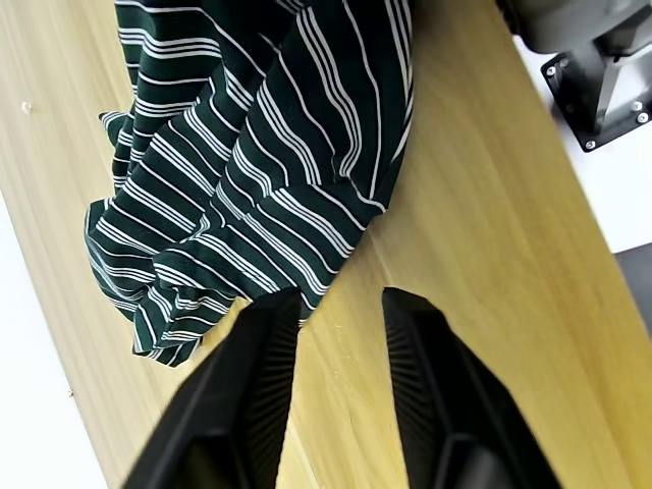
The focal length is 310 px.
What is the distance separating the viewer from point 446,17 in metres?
0.140

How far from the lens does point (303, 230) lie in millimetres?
181

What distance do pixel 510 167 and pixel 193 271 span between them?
0.207 metres

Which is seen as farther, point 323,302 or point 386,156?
point 323,302

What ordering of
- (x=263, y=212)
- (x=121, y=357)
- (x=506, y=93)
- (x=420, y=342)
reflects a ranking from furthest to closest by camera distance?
(x=121, y=357) > (x=263, y=212) > (x=506, y=93) > (x=420, y=342)

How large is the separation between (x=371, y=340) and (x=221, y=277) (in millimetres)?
116

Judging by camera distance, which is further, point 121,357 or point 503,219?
point 121,357

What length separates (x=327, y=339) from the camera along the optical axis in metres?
0.219

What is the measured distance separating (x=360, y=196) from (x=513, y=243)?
0.077m

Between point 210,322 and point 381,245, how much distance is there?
0.589 ft

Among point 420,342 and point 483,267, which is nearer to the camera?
point 420,342

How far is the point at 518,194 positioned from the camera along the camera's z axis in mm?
139

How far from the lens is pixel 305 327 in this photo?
0.227 m

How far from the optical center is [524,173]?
0.136 meters

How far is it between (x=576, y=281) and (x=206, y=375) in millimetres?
149

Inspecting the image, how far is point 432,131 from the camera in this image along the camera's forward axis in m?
0.152

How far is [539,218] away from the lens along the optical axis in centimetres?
13.6

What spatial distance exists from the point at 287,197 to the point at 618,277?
6.15 inches

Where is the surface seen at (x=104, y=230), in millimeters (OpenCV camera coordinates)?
(-163, -24, 222)

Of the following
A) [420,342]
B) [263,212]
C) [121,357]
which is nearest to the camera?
[420,342]

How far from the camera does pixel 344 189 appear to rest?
16.6 centimetres

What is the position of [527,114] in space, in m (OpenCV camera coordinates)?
(0.084, -0.064, 0.132)

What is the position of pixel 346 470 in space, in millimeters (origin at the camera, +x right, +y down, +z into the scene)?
(11, 153, 229)
